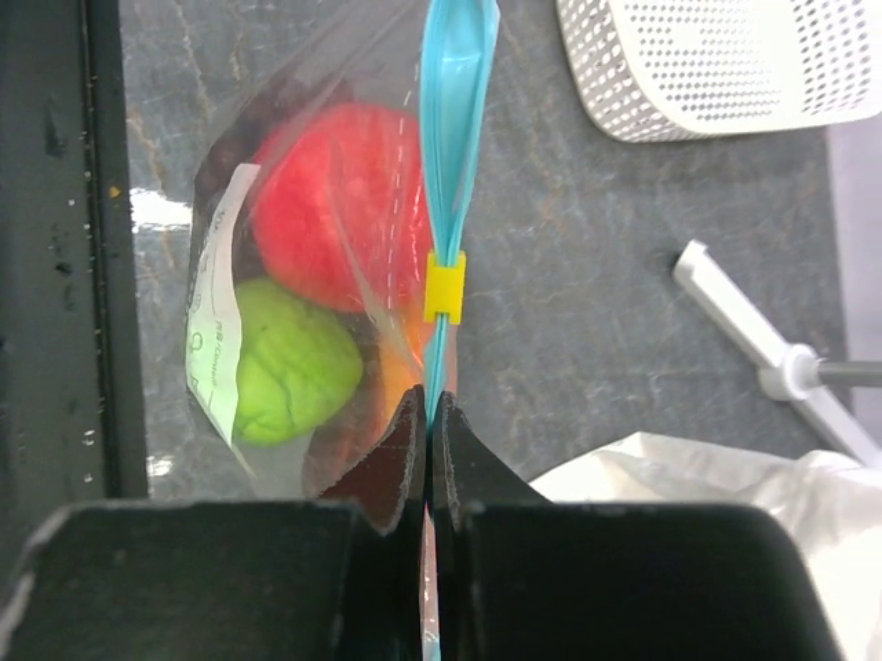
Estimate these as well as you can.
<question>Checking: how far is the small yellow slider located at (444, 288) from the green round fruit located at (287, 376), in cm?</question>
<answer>10.6 cm</answer>
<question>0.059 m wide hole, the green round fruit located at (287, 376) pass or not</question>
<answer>Yes</answer>
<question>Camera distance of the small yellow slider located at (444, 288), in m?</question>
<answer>0.108 m</answer>
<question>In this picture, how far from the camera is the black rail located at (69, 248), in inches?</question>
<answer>11.9 in</answer>
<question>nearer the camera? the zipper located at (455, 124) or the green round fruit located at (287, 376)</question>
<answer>The zipper</answer>
